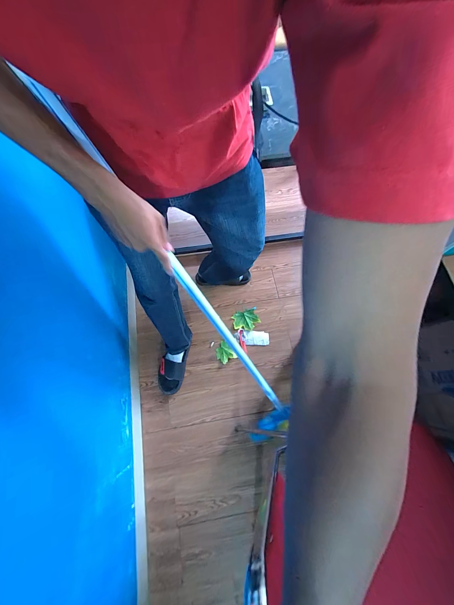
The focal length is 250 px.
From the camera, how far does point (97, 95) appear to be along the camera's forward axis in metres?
0.268

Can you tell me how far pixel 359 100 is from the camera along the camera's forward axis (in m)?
0.091

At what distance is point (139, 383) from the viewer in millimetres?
1125

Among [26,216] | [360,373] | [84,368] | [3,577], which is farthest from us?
[84,368]

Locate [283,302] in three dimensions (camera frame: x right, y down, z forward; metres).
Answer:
(0.289, 0.001, 1.253)

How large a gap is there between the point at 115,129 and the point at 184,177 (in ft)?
0.427

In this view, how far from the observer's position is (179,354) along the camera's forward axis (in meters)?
1.087

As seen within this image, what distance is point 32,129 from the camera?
0.286 m

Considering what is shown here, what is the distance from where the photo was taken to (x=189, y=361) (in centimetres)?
114.7

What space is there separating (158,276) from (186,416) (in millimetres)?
669

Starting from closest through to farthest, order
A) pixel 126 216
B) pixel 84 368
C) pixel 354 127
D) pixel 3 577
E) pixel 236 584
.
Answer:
1. pixel 354 127
2. pixel 126 216
3. pixel 3 577
4. pixel 84 368
5. pixel 236 584

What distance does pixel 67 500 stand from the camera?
564 mm

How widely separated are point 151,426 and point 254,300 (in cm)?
75.8

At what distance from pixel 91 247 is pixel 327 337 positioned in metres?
0.934

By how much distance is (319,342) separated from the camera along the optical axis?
0.144 meters

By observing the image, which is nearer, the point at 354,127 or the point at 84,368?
the point at 354,127

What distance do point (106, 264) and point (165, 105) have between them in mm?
822

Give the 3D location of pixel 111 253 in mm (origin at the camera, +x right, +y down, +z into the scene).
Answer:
(-487, -206, 1035)

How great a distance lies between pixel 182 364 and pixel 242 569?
0.757 m

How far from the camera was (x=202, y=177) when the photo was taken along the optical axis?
0.466 m

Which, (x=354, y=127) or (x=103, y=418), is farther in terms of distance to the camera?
(x=103, y=418)

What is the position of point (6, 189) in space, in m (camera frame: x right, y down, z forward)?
(-0.467, -0.238, 0.520)

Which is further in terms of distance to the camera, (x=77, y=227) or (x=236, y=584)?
(x=236, y=584)
